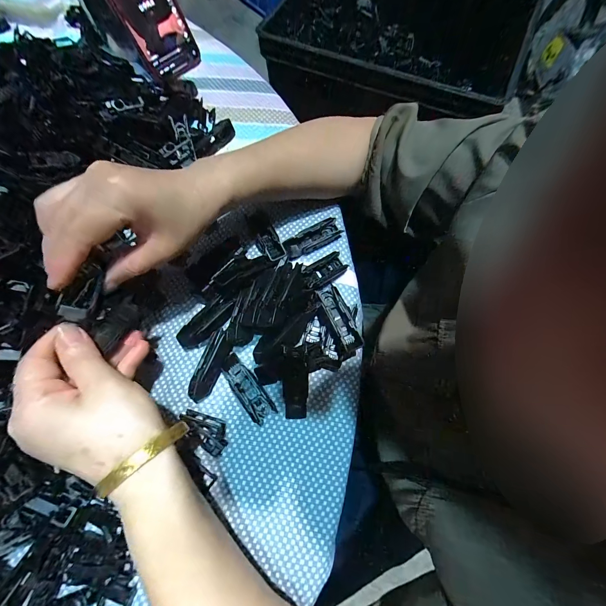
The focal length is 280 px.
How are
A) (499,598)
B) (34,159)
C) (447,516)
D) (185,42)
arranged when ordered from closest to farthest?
(499,598) < (447,516) < (34,159) < (185,42)

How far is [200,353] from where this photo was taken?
0.275 metres

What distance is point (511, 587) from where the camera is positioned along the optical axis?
14.5cm

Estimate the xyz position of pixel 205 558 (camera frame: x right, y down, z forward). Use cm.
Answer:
(-5.6, 14.7, 16.2)

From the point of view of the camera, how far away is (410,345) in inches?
12.22

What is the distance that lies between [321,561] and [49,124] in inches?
18.70

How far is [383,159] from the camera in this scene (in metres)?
0.280

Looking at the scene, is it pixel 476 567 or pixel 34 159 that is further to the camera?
pixel 34 159

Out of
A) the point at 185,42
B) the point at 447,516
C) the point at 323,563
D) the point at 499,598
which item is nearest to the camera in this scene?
the point at 499,598

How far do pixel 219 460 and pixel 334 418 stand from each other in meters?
0.108

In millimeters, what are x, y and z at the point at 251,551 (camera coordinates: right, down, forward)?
(-42, 201, 228)

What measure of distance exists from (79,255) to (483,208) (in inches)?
11.03

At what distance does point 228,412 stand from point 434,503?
17.8cm

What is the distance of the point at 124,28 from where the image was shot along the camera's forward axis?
1.136ft

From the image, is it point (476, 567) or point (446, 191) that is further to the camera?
point (446, 191)

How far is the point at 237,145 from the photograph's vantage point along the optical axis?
35.7cm

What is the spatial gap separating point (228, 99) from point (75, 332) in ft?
1.160

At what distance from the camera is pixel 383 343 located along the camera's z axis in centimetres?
33.0

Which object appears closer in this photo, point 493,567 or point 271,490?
point 493,567

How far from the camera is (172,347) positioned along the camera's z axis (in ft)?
0.908

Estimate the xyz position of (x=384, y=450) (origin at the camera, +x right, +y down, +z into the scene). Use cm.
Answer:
(8.2, 14.9, 28.4)

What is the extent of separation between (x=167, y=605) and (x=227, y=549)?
0.039 m

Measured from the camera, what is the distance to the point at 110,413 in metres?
0.157
